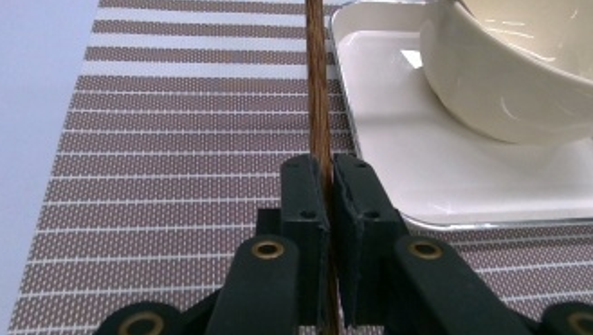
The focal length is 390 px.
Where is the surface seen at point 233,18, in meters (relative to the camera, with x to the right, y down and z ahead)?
(-0.039, -0.093, 0.242)

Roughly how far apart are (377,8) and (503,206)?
0.448 ft

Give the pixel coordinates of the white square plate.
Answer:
(480,186)

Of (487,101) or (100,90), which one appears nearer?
(487,101)

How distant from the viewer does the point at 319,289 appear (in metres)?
0.079

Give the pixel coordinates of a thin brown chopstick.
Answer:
[316, 85]

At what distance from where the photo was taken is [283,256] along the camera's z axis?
0.225 feet

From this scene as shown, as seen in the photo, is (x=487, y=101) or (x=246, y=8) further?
(x=246, y=8)

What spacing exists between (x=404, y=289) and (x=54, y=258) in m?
0.141

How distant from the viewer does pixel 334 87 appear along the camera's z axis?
8.61 inches

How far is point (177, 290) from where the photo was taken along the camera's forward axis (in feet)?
0.490

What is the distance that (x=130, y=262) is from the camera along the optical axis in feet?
0.502

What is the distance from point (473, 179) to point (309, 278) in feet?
0.475

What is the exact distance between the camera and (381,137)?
202mm

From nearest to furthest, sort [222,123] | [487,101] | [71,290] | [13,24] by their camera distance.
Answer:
[71,290], [487,101], [222,123], [13,24]

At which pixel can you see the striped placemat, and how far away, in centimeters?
(173, 130), 19.0 centimeters

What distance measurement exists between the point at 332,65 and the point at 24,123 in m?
0.162

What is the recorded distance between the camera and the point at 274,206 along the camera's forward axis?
17.5 cm

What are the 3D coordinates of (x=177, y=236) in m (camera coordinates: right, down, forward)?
(-0.049, 0.029, 0.161)

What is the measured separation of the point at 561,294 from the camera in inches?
6.67
